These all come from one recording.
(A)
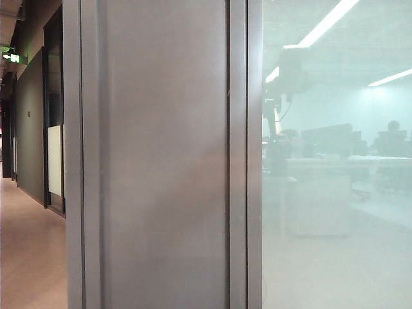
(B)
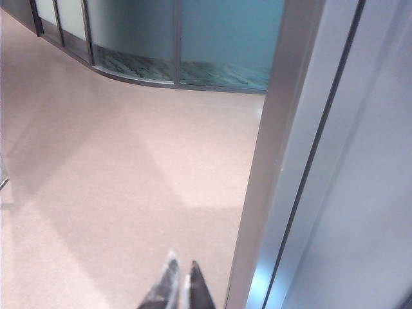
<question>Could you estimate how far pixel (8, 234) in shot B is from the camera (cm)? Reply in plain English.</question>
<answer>Pixel (8, 234) in shot B appears at a camera distance of 116 cm.</answer>
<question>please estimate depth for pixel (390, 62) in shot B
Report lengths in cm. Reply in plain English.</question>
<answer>The z-distance from the camera to pixel (390, 62) in shot B is 21 cm.</answer>
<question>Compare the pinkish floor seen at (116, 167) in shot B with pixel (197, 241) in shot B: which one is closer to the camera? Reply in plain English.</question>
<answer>Between the pinkish floor seen at (116, 167) in shot B and pixel (197, 241) in shot B, the lens is nearest to pixel (197, 241) in shot B.</answer>
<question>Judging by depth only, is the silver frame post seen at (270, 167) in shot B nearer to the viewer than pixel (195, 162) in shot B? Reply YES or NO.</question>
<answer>YES</answer>
